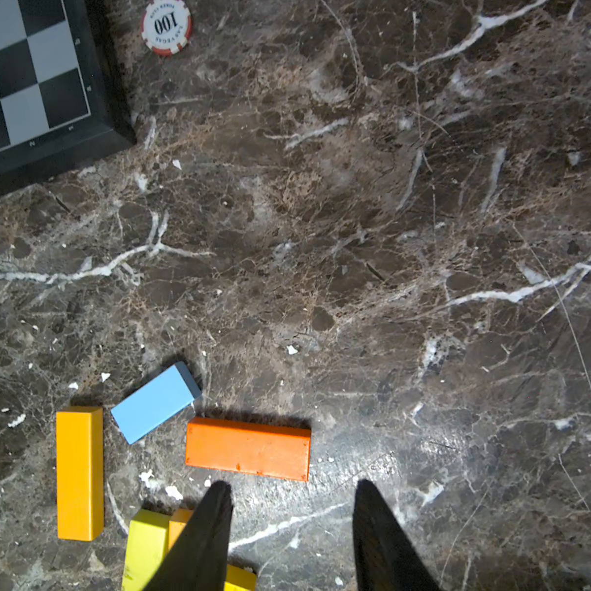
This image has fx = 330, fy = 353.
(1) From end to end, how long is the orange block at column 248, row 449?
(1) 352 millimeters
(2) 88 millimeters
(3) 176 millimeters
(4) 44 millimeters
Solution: (2) 88 millimeters
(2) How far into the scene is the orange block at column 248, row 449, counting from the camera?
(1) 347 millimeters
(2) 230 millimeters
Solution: (2) 230 millimeters
